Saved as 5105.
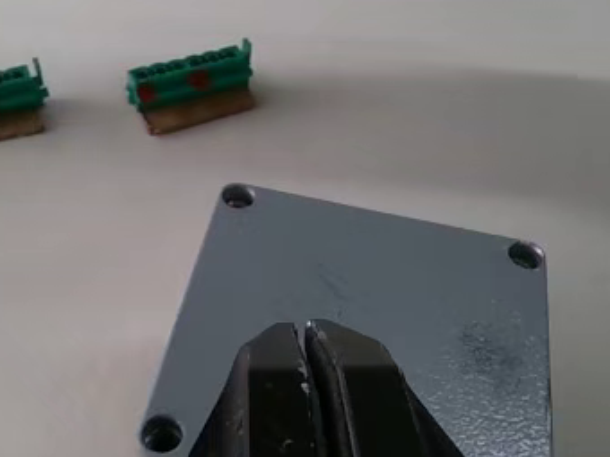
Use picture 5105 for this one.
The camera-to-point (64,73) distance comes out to 11 in.
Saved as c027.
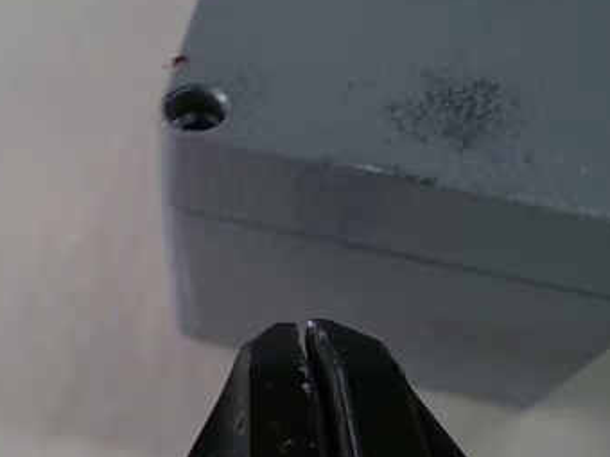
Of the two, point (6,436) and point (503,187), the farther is point (6,436).
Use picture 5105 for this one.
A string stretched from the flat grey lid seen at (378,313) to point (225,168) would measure 5 in.
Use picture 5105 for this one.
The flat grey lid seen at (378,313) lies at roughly 6 in from the camera.
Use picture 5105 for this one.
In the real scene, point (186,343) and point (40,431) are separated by 3 in, point to point.
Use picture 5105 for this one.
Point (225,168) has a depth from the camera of 10 in.
